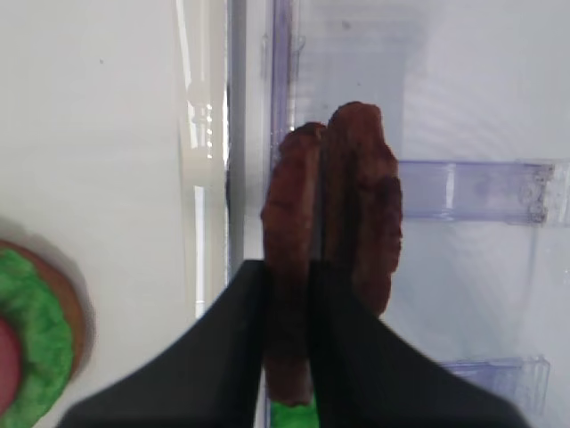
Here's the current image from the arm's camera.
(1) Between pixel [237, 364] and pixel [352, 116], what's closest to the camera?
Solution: pixel [237, 364]
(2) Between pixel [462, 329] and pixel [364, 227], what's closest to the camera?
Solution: pixel [364, 227]
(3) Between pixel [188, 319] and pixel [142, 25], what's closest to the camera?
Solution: pixel [142, 25]
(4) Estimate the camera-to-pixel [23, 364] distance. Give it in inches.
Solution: about 8.6 inches
